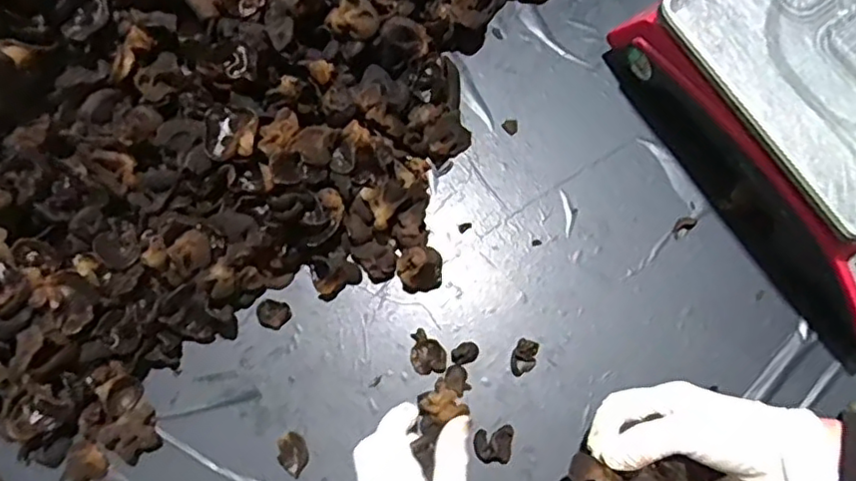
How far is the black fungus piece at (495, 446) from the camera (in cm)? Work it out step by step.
Edges: (473, 443), (512, 443)
Actual span ~ 3.0 cm
Span in the image = 512 - 473 = 39 px
Focal length ~ 640 px
Depth = focal length * actual span / span in the image = 640 * 3.0 / 39 = 49.2 cm
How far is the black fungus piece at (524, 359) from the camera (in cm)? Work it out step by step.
Edges: (525, 338), (518, 376)
Actual span ~ 3.1 cm
Span in the image = sqrt((525 - 518)**2 + (376 - 338)**2) = 39 px
Depth = focal length * actual span / span in the image = 640 * 3.1 / 39 = 50.9 cm
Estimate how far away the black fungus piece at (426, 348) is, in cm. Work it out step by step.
Edges: (422, 328), (423, 375)
Actual span ~ 3.7 cm
Span in the image = sqrt((423 - 422)**2 + (375 - 328)**2) = 47 px
Depth = focal length * actual span / span in the image = 640 * 3.7 / 47 = 50.4 cm
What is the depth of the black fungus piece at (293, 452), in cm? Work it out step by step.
Edges: (294, 431), (294, 478)
Actual span ~ 3.6 cm
Span in the image = 478 - 431 = 47 px
Depth = focal length * actual span / span in the image = 640 * 3.6 / 47 = 49.0 cm
